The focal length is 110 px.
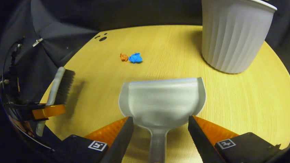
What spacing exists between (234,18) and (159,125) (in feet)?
0.96

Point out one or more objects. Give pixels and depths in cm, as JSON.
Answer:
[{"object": "dustpan", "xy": [162, 99], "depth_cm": 25.0}]

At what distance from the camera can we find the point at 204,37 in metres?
0.24

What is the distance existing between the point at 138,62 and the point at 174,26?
344 millimetres

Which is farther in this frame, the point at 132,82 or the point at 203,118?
the point at 132,82

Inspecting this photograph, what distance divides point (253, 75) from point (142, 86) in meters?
0.34

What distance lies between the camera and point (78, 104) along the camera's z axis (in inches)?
12.28

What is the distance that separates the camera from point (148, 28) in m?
0.55

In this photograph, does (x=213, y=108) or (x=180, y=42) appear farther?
(x=180, y=42)

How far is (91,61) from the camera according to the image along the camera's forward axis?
0.46 m

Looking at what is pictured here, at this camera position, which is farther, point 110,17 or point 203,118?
point 110,17

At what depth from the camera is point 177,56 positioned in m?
0.34

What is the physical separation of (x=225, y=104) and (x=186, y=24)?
50.6 cm

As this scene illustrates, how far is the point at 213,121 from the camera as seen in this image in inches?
7.32

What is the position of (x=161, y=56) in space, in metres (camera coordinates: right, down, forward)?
(0.056, -0.099, 0.365)

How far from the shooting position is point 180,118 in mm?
212

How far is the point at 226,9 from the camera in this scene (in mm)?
118

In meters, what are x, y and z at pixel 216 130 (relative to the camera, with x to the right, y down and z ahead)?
(0.077, 0.065, 0.092)
